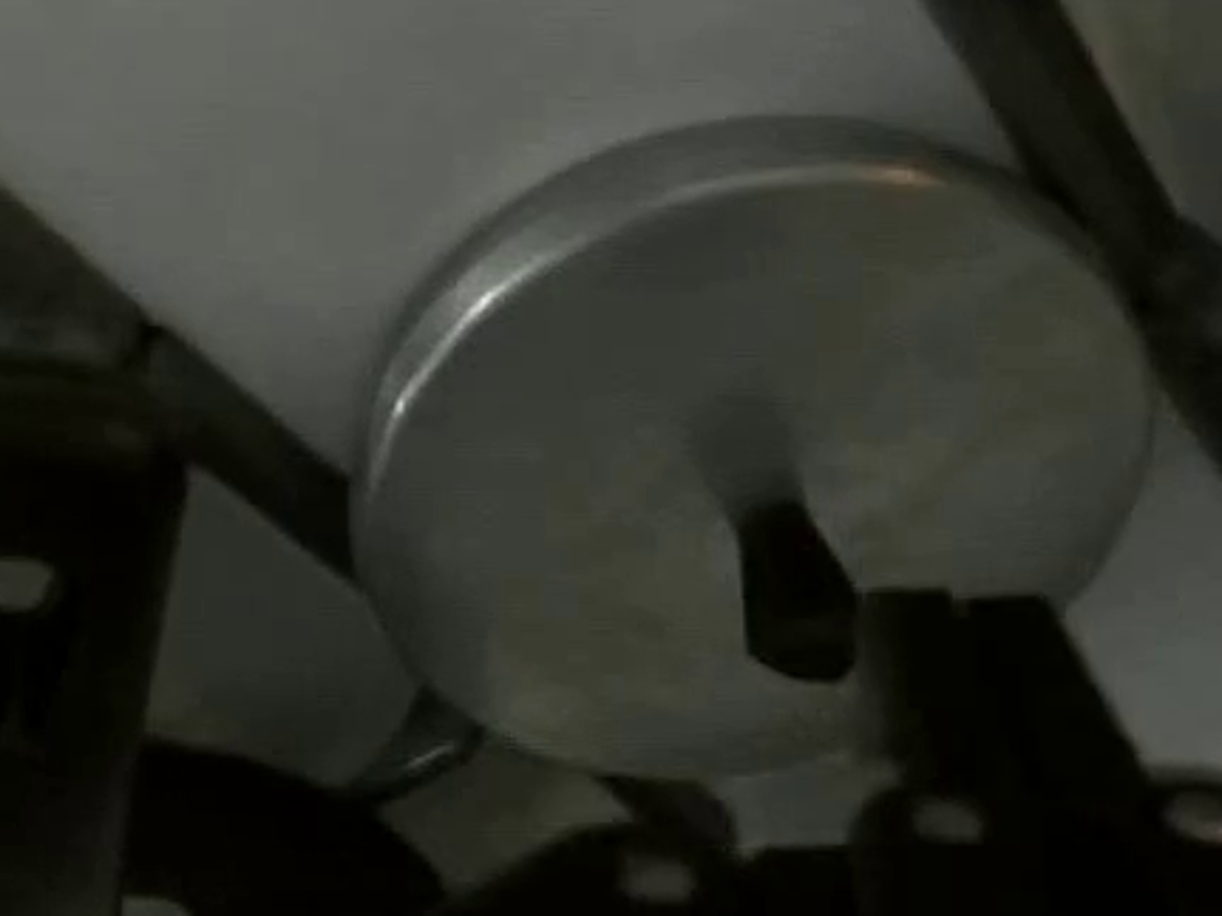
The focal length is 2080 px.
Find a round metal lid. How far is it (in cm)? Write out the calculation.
Location: (772, 313)
Endpoints: (408, 657), (1056, 219)
Apparent size = sqrt((1056 - 408)^2 + (657 - 219)^2) = 782 px
True size ≈ 14.8 cm
Distance from the camera = focal length * true size / apparent size = 2080 * 14.8 / 782 = 39.4 cm
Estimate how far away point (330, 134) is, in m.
0.356
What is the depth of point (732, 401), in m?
0.375
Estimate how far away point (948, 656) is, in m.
0.155
